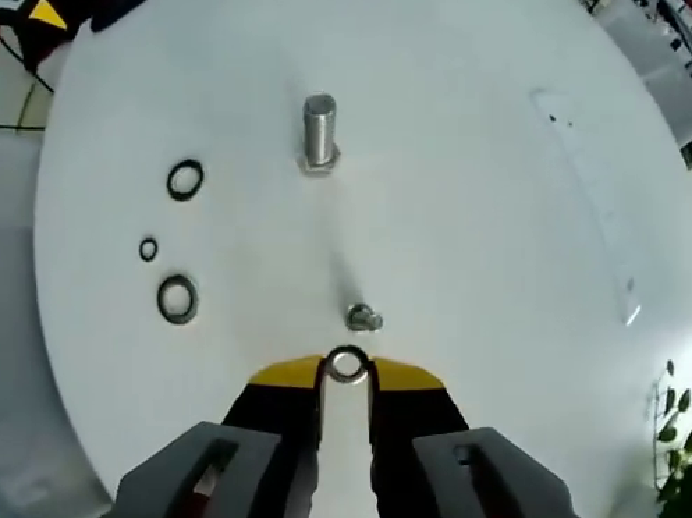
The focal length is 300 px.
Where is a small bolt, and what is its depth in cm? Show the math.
Pixel: (362, 315)
Edges: (346, 317), (382, 317)
Size in the image = 382 - 346 = 36 px
Actual size ≈ 2.4 cm
Distance from the camera = focal length × actual size / size in the image = 300 × 2.4 / 36 = 20.0 cm
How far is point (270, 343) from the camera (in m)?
0.18
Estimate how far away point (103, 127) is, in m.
0.22
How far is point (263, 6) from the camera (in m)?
0.27
